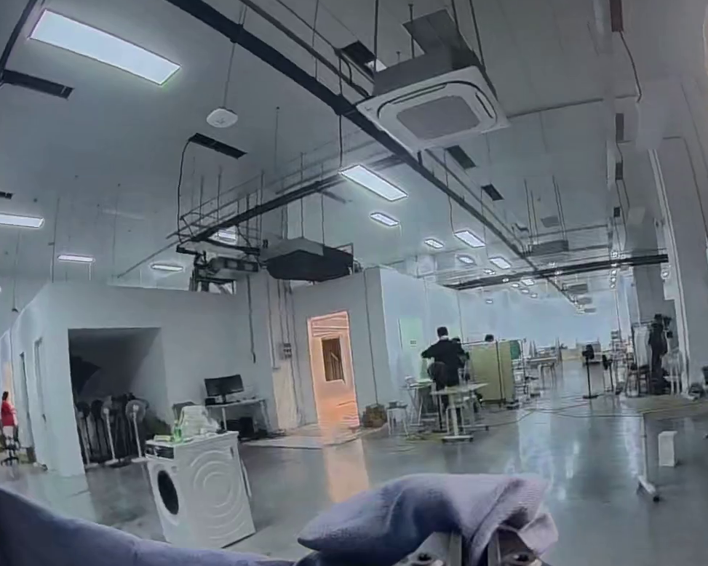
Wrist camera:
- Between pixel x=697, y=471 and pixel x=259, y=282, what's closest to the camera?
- Of pixel x=259, y=282 and pixel x=697, y=471, the one nearer the lens is pixel x=697, y=471.
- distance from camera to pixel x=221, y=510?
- In camera coordinates, pixel x=221, y=510 has a depth of 274 cm.
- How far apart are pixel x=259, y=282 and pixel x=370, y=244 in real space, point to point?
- Pixel x=370, y=244 lies at a distance from pixel x=259, y=282 of about 239 cm.
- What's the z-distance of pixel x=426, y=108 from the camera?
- Looking through the camera, pixel x=426, y=108 is about 332 cm away.
